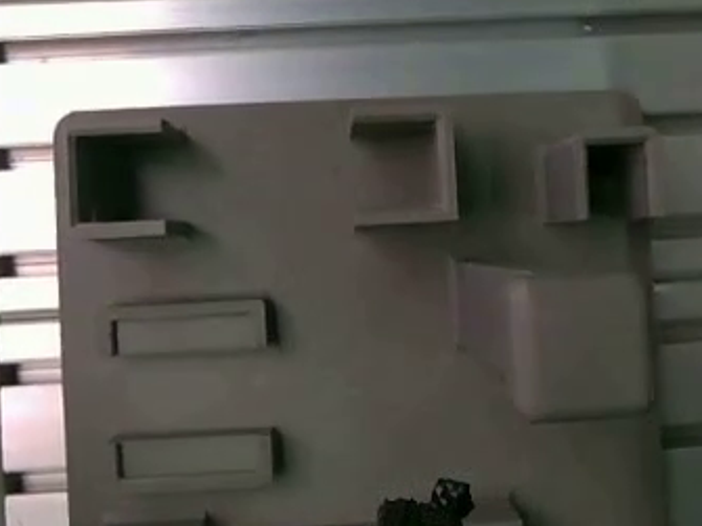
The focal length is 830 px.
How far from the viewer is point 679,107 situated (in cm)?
31.3

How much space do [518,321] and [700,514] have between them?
197mm

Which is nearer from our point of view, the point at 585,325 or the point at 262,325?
the point at 585,325

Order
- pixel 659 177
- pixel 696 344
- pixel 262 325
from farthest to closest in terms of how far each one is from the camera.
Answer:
pixel 696 344
pixel 262 325
pixel 659 177

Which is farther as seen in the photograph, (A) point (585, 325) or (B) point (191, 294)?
(B) point (191, 294)

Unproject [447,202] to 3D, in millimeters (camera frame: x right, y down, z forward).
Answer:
(31, -20, 266)

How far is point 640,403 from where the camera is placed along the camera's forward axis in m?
0.17

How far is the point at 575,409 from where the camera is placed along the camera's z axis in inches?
6.62

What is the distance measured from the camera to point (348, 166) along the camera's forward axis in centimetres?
30.4

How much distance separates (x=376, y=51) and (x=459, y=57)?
32 mm

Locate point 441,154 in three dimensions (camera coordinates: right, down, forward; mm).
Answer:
(29, -35, 267)

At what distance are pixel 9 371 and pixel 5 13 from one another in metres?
0.13

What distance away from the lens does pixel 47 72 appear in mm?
308

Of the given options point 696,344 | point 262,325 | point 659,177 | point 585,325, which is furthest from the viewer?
point 696,344

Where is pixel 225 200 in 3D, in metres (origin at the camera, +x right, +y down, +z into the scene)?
(-0.046, -0.023, 0.304)

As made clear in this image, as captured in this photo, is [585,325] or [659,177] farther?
[659,177]

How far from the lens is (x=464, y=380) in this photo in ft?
1.01

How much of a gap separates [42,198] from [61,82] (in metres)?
0.04

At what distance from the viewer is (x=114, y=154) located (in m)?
0.30

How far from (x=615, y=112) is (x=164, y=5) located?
17.4cm

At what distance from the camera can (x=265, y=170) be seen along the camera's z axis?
30.4cm

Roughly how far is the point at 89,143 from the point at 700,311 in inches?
9.15

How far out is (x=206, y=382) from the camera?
305 mm
